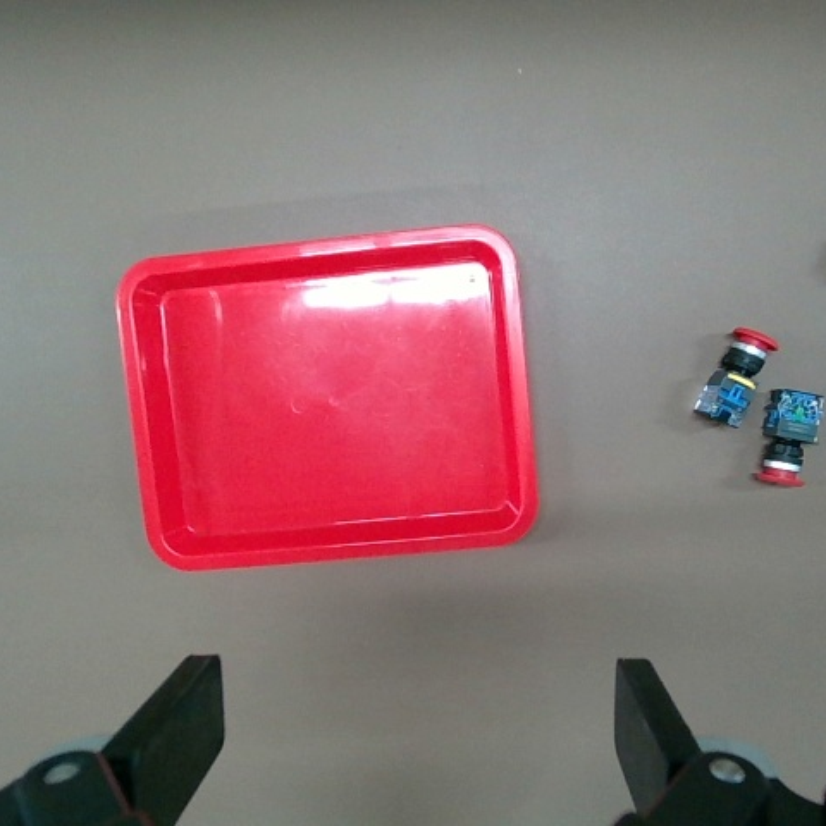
how far sideways is the red tray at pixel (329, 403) from the tool tip
Use a full sentence.
The lateral move that lines the hand up with the red tray is 0.106 m left.
How far forward until the jaws are level with the red tray? Use a full sentence.
Along the tool axis, the red tray sits beyond the tool tip by 0.420 m.
In the hand cam, gripper up or down to aim squarely at the red tray? Use a full sentence.
Going by the hand-eye camera, the hand must shift toward the red tray up.
